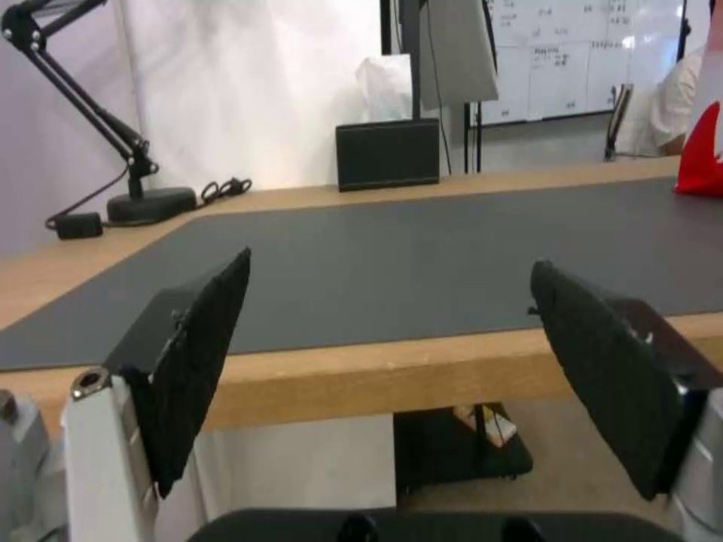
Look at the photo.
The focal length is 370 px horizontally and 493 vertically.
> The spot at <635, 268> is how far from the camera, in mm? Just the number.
286
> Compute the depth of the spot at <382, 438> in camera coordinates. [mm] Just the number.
1025
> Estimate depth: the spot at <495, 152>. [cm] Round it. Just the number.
285
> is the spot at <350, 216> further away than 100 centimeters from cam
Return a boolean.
False
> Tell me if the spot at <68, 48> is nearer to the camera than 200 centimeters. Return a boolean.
True
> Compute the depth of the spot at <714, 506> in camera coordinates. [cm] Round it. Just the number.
7
